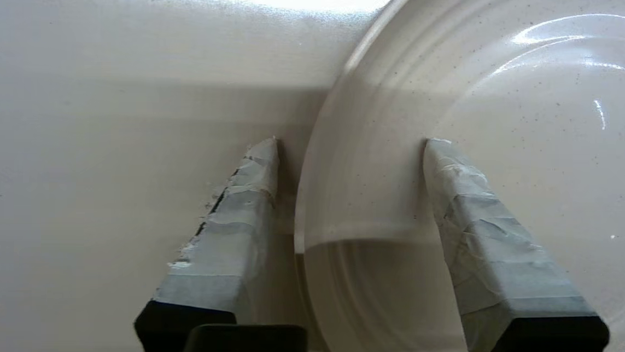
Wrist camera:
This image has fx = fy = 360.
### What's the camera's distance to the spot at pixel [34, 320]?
about 14.0 cm

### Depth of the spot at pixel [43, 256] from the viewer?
about 13.4 cm

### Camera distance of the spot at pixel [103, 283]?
about 13.6 cm

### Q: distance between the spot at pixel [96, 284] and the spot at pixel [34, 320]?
about 3.1 cm

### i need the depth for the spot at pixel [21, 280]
about 13.6 cm

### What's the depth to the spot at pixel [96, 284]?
about 13.6 cm

